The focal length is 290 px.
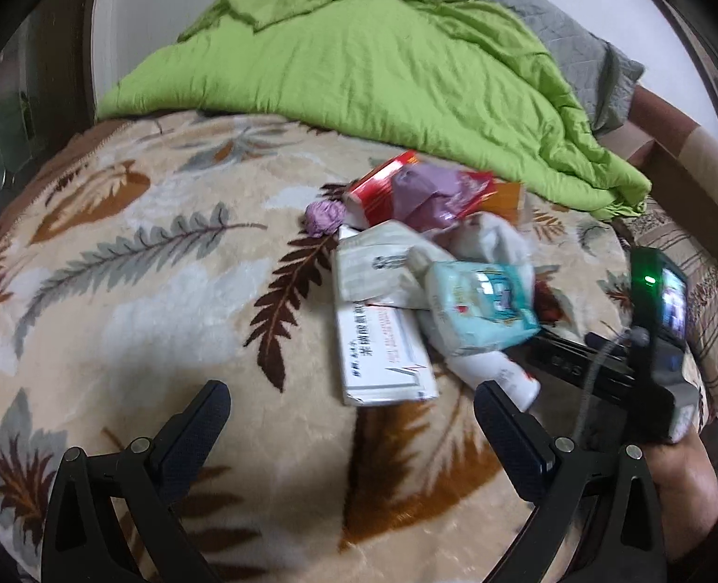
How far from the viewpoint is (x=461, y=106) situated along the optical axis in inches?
17.31

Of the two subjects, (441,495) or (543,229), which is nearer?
(441,495)

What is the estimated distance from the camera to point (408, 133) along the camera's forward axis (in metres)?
0.402

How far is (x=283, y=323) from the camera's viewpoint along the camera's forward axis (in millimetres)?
169

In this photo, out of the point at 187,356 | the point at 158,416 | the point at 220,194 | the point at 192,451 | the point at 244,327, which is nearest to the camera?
the point at 192,451

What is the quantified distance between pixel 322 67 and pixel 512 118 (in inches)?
16.13

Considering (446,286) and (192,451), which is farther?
(446,286)

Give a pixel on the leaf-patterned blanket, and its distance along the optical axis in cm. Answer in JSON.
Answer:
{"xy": [143, 278], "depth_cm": 16.4}

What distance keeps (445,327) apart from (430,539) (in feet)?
0.386

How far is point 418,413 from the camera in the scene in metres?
0.151

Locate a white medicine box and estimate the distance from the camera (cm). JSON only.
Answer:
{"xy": [382, 357], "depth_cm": 15.4}

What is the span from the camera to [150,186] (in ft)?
0.760

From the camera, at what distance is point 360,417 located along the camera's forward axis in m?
0.142

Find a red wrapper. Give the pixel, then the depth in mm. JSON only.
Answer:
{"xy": [382, 183], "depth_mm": 221}

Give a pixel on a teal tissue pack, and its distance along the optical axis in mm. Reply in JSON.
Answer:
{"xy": [481, 311], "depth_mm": 155}

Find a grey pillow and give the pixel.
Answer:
(583,58)

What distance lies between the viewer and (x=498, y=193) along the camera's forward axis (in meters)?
0.201

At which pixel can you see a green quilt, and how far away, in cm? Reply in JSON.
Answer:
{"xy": [354, 68], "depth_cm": 37.0}

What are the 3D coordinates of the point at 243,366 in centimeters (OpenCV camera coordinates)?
(-6.3, 4.0, 14.4)

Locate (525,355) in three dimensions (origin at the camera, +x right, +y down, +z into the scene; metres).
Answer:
(0.117, 0.044, 0.174)

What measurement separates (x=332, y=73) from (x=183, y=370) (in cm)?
46.3

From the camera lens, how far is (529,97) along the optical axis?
46.7cm

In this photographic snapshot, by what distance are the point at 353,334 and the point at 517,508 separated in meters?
0.152
